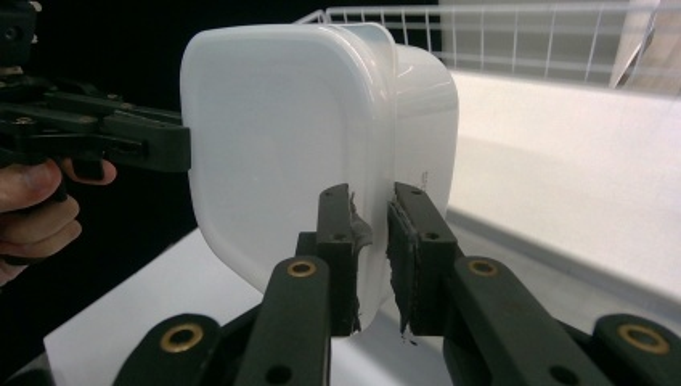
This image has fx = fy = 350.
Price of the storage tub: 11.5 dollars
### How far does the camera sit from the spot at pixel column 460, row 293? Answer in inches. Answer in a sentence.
The spot at pixel column 460, row 293 has a depth from the camera of 2.6 in.

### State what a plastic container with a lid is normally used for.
It is normally used for storing food or other small items.

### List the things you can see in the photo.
A white plastic container, black gripper jaws, part of a person's hand, a white wire rack and white surfaces are in view.

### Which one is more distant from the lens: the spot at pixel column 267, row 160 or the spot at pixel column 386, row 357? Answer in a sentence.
Comparing the spot at pixel column 267, row 160 with the spot at pixel column 386, row 357, the object at greater depth is the spot at pixel column 386, row 357.

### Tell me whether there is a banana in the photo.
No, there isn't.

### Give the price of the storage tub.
11.5 dollars

